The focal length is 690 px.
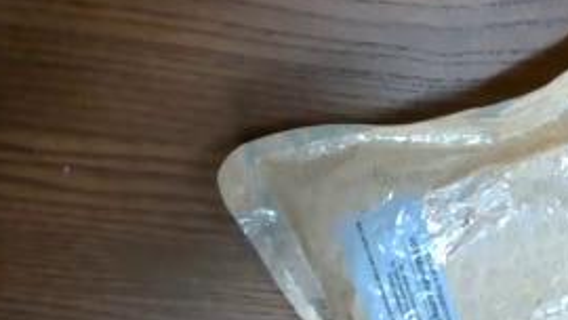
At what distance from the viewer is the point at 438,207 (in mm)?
248

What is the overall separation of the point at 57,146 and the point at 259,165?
0.086m

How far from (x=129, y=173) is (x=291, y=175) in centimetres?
7.2

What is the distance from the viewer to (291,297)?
0.276 metres

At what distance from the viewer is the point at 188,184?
0.288 meters

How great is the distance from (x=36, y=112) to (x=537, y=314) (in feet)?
0.707

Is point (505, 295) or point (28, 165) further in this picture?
point (28, 165)

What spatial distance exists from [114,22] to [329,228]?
0.115 meters

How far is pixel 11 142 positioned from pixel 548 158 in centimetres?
20.9

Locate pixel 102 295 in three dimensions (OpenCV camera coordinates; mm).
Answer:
(-75, 57, 298)

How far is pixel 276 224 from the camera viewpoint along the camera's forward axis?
0.859 ft

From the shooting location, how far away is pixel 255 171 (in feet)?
0.840

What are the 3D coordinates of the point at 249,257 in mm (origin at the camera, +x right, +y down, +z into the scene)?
(-14, 42, 294)

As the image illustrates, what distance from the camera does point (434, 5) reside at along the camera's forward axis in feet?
0.890

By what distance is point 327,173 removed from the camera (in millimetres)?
255

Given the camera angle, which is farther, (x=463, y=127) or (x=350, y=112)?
(x=350, y=112)

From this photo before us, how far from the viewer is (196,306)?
29.8 cm

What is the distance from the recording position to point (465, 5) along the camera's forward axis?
0.889ft

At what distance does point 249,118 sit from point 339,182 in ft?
0.167

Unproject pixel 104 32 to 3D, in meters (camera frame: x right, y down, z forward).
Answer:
(-0.068, -0.049, 0.277)

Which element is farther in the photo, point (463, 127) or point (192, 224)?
point (192, 224)
